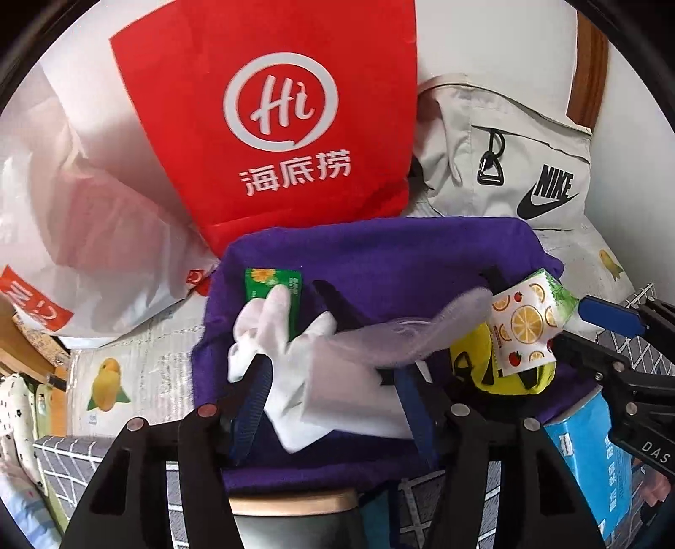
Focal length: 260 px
Looking through the camera, the red paper bag at (x=270, y=114) is about 16 cm away.
From the viewpoint of this photo, the purple towel at (x=400, y=262) is 25 cm away.
The distance between the lens and the spot at (x=187, y=232) is 25 cm.
The fruit-print sachet at (x=520, y=327) sits 16 cm from the camera.
The z-distance from the camera to the white glove at (x=287, y=350) is 17 cm.
The depth of the spot at (x=487, y=402) is 16 cm.
Of the pair the spot at (x=274, y=462) and the spot at (x=239, y=312), the one farther out is the spot at (x=239, y=312).
